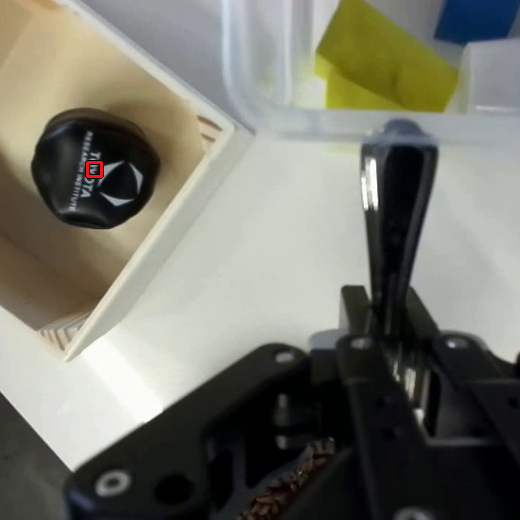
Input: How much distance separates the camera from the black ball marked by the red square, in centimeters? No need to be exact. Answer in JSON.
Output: {"result_cm": 23}
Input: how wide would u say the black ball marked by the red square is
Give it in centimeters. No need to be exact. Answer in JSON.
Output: {"result_cm": 5}
